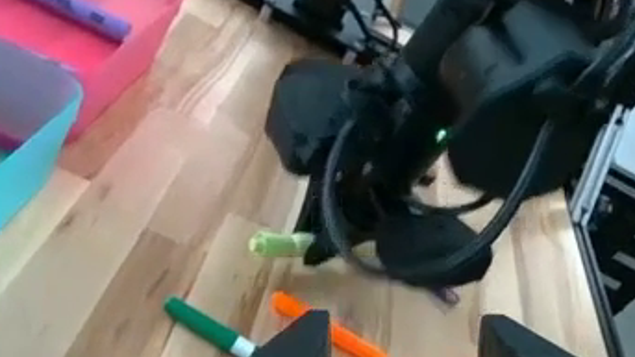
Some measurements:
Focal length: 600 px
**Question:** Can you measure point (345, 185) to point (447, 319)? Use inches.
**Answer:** 6.6

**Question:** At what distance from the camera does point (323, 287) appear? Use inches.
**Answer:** 16.7

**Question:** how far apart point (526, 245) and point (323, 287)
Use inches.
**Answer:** 10.6

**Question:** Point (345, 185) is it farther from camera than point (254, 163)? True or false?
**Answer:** false

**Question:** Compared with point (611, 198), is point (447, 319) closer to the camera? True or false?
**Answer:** true

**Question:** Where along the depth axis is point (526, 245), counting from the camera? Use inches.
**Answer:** 23.4

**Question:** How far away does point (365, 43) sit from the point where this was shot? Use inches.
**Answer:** 28.8

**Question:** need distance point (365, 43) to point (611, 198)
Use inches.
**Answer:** 14.9

